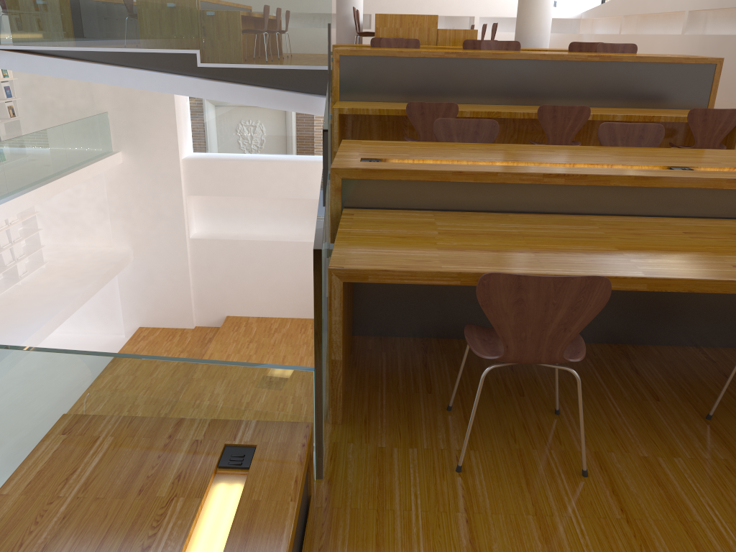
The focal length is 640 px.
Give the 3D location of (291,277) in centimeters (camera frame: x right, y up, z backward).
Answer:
(-163, -4, -1354)

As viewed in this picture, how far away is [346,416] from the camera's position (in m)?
2.36

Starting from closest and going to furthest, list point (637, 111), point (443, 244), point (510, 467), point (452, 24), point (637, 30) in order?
point (510, 467) → point (443, 244) → point (637, 111) → point (637, 30) → point (452, 24)

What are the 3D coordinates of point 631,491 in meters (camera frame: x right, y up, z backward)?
(0.83, -0.68, -2.00)

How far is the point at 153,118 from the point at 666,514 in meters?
12.2

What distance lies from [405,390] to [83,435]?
120 cm

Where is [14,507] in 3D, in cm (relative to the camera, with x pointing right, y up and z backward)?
(-86, -56, -155)

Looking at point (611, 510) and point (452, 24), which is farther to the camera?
point (452, 24)

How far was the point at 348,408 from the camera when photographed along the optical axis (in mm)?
2406

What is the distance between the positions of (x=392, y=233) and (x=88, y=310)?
42.9 feet

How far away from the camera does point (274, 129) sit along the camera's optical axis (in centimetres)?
1268

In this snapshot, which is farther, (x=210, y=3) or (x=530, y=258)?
(x=210, y=3)

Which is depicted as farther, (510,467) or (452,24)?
(452,24)

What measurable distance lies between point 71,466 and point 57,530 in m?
0.24

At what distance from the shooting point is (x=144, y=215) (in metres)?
13.0

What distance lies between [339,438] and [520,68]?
159 inches

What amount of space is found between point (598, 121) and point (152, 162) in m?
9.61

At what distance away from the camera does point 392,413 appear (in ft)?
7.81

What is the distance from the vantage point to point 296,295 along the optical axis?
1368cm

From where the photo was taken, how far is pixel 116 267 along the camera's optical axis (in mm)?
12489

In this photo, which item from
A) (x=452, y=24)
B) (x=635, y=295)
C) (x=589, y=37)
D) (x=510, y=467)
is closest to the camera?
(x=510, y=467)

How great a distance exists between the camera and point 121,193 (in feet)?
42.2

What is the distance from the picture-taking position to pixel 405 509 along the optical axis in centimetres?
190
